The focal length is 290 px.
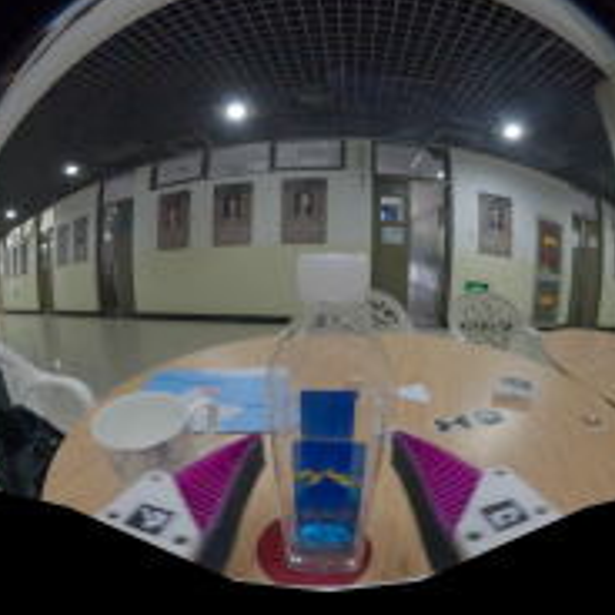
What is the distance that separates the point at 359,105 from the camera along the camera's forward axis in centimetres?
260.8

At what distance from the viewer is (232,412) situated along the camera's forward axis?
577 millimetres

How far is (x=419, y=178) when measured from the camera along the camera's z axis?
3.510m

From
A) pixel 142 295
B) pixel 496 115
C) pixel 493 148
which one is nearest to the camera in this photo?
pixel 496 115

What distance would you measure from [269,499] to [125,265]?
4.653 meters

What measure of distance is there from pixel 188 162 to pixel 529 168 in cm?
521.1

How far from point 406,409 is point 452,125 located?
3557mm

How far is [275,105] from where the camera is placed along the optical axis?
8.639ft

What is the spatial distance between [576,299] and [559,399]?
5.109m

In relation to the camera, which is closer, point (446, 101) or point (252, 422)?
point (252, 422)

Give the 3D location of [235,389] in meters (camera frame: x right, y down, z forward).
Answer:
(-0.180, 0.199, 0.689)

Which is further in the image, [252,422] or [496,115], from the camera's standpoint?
[496,115]

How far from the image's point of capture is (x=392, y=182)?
3.554 m

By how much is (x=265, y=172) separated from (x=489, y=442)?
3.873 meters

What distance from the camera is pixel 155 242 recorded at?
3843mm

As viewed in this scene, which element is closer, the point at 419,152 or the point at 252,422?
the point at 252,422

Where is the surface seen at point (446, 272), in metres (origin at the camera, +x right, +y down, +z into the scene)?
(1.907, -0.513, 3.723)

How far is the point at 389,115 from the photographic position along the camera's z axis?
2.739 metres

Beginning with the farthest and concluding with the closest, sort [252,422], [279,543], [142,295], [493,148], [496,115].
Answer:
[142,295]
[493,148]
[496,115]
[252,422]
[279,543]

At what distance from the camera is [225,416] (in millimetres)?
569

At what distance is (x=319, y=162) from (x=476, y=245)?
8.026 feet

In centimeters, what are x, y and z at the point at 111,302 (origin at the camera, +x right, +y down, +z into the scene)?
(-324.5, -14.0, 403.6)

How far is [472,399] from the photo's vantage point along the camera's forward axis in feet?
1.928
